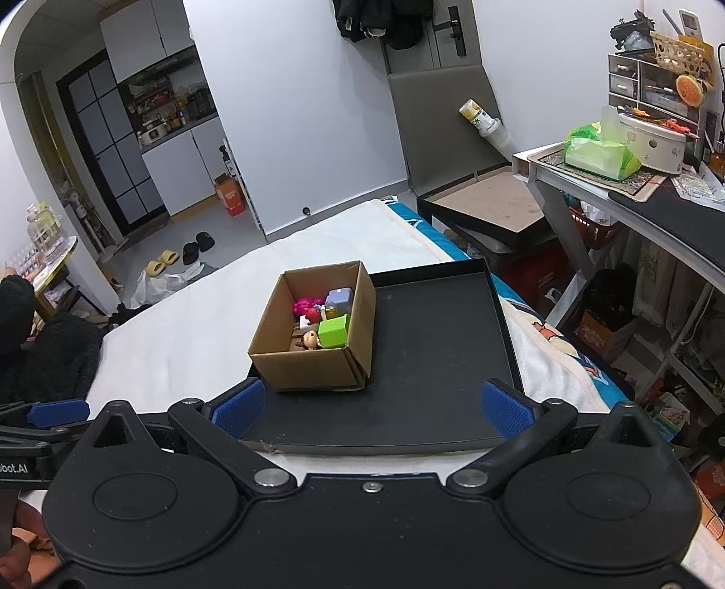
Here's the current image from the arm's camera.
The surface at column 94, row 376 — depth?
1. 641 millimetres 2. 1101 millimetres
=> 1
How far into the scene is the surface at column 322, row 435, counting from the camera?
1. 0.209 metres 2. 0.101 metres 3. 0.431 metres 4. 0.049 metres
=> 3
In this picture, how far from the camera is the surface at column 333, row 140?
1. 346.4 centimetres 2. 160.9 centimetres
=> 2
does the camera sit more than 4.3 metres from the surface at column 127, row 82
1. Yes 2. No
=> 2
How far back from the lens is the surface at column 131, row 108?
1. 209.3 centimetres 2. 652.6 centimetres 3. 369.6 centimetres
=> 1
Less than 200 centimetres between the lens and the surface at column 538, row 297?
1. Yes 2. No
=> 1
